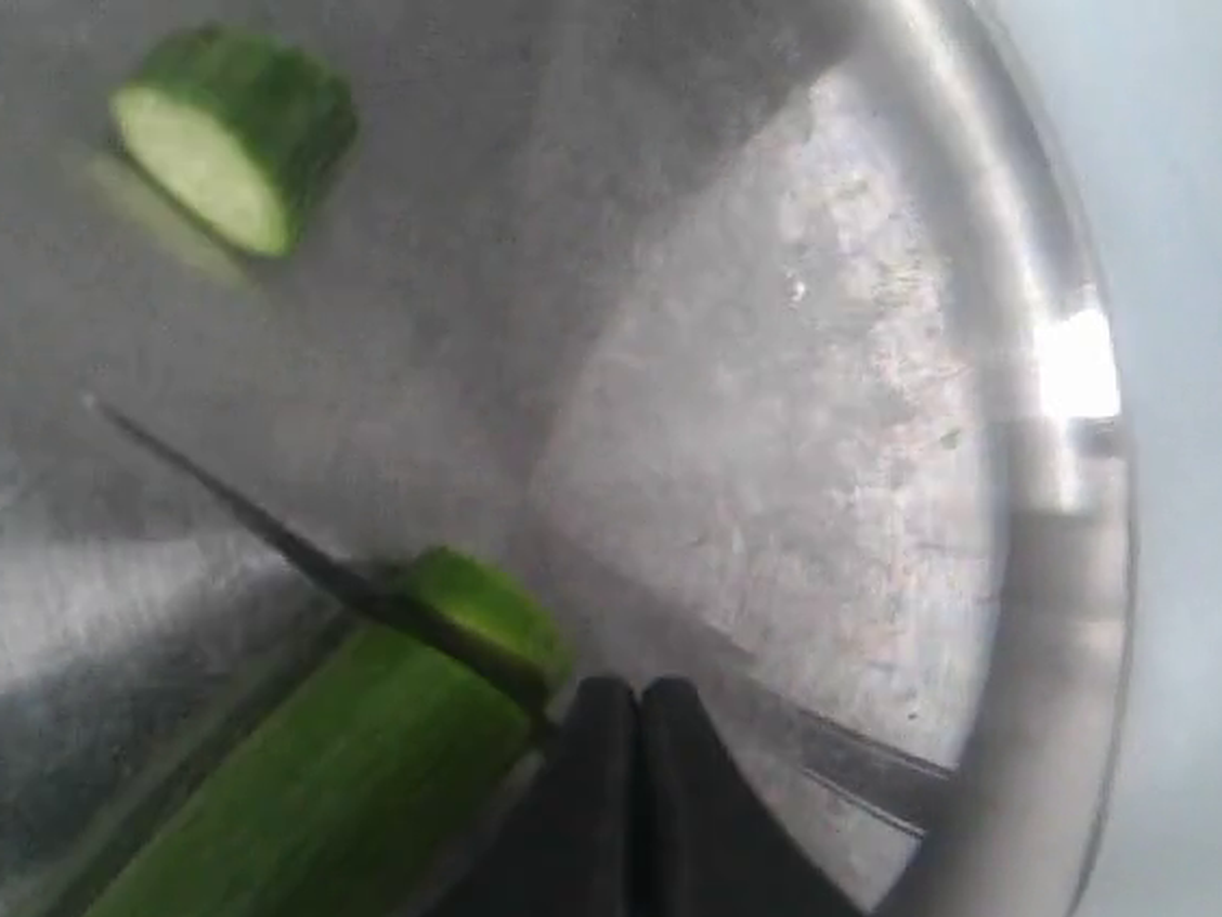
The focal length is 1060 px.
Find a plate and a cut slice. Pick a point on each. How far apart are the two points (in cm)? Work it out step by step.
Plate: pixel (1017, 649), depth ≈ 21.2 cm
Cut slice: pixel (235, 133), depth ≈ 12.2 cm
Gap across the image ≈ 14.2 cm
Depth gap = 21.2 - 12.2 = 9.0 cm
Straight-line distance = sqrt(gap across the image^2 + depth gap^2) = sqrt(14.2^2 + 9.0^2) = 16.8 cm
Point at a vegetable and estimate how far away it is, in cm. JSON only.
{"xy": [304, 837], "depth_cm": 11.0}
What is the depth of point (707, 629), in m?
0.173
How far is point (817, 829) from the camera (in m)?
0.182
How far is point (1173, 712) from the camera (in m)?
0.245
